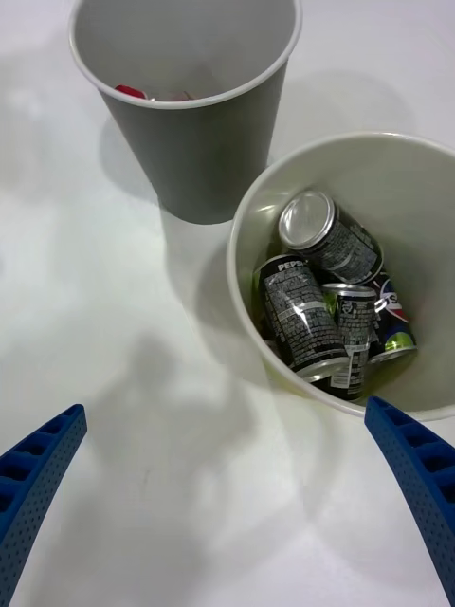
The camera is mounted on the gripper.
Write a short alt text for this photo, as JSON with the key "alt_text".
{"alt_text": "Two round bins on a white surface, seen from above between a pair of blue gripper fingers"}
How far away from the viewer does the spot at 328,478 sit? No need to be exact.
About 41 cm
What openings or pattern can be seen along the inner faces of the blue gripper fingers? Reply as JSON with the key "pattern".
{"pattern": "a row of openings separated by ribs"}
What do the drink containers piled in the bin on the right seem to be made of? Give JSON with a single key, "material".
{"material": "metal"}
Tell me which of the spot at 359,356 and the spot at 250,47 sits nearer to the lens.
The spot at 359,356
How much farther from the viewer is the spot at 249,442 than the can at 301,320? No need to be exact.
About 12 cm
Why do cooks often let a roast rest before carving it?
Resting helps the meat hold on to its juices when it is cut.
